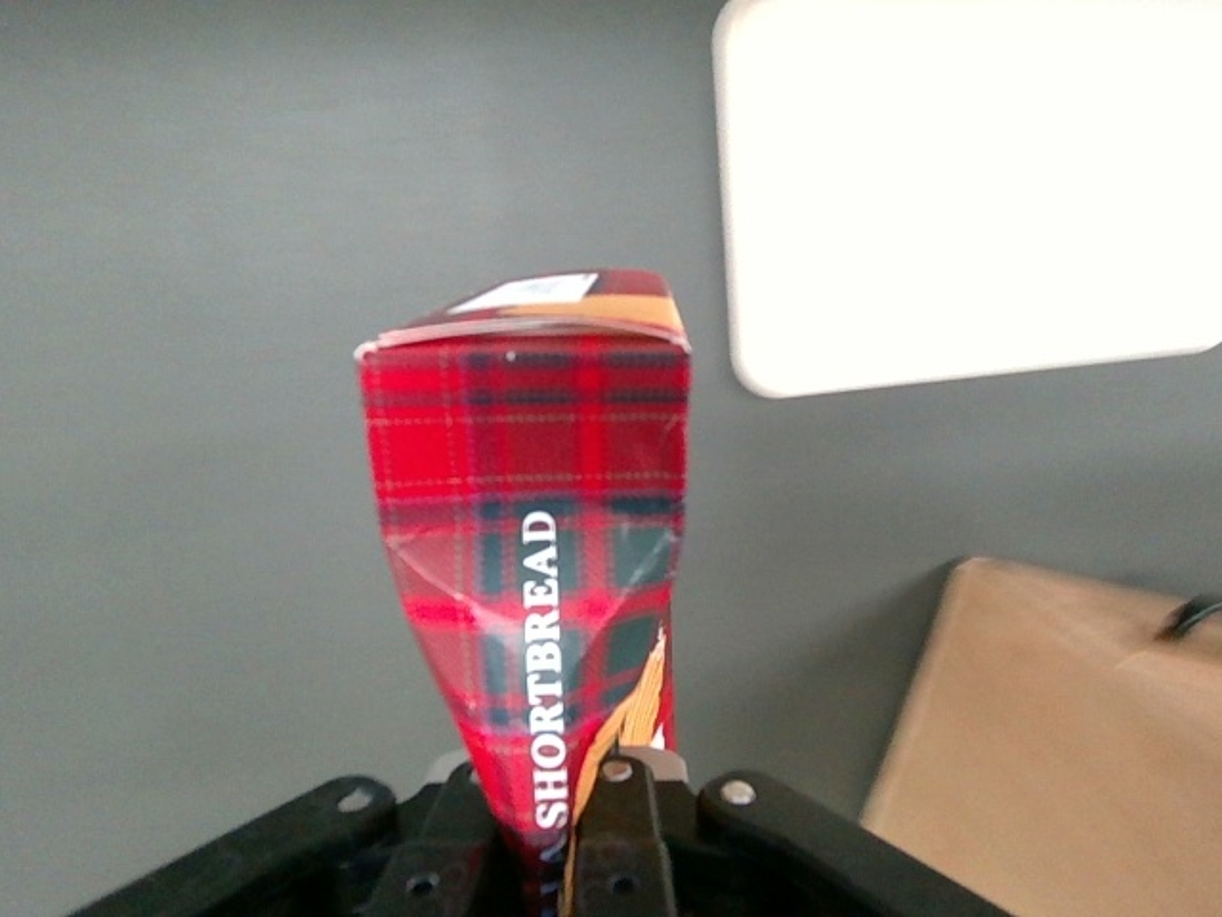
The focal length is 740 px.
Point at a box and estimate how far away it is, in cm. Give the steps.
Pixel: (526, 554)
Opposite edges: (407, 616), (674, 577)
Size in pixels = sqrt((674 - 407)**2 + (616 - 577)**2) = 270 px
True size ~ 3.3 cm
Depth = focal length * true size / size in pixels = 740 * 3.3 / 270 = 9.0 cm
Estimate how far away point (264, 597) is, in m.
0.555
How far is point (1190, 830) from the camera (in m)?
0.362
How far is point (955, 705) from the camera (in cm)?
55.0
